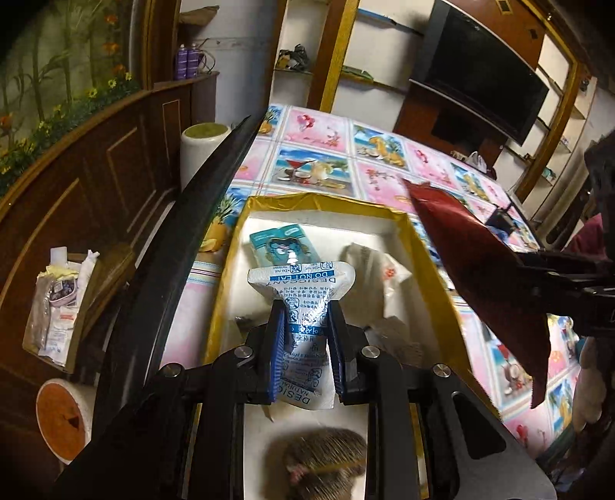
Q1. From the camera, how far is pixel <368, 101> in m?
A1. About 1.319 m

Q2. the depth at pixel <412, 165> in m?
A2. About 0.460 m

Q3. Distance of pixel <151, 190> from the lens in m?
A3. About 1.072 m

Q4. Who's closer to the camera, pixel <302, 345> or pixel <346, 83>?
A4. Pixel <302, 345>

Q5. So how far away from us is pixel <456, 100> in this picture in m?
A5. About 1.098 m

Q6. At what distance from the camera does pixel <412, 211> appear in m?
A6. About 0.341 m

